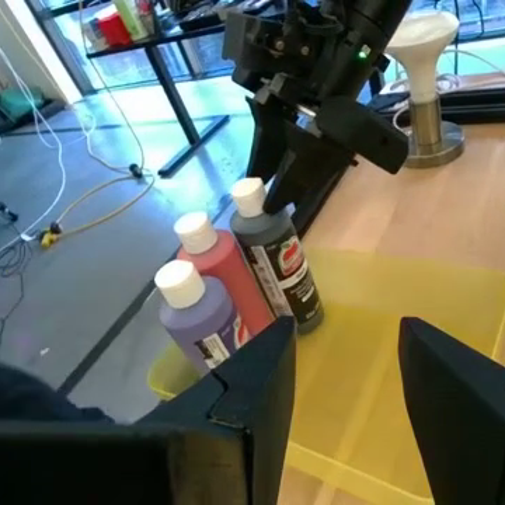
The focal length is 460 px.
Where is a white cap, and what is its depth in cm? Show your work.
Pixel: (180, 282)
Endpoints: (168, 263), (192, 305)
Size in the image = √((192 − 168)² + (305 − 263)²) = 48 px
Real size ≈ 3.3 cm
Distance = focal length × real size / size in the image = 460 × 3.3 / 48 = 31.6 cm
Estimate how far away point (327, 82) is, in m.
0.324
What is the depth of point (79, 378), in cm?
171.8
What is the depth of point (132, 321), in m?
1.884
